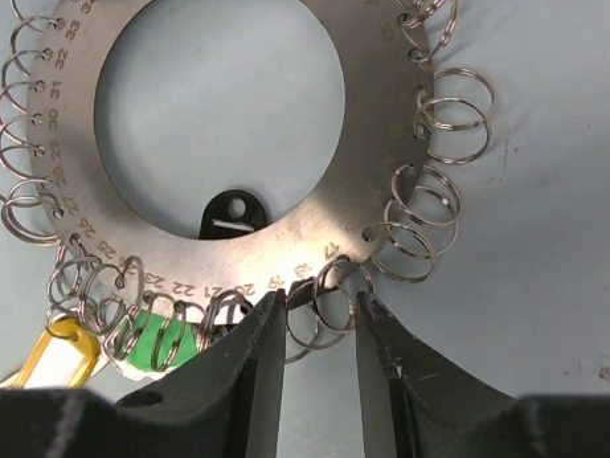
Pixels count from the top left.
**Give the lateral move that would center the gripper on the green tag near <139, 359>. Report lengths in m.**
left: 0.064 metres

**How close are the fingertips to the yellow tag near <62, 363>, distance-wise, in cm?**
10.6 centimetres

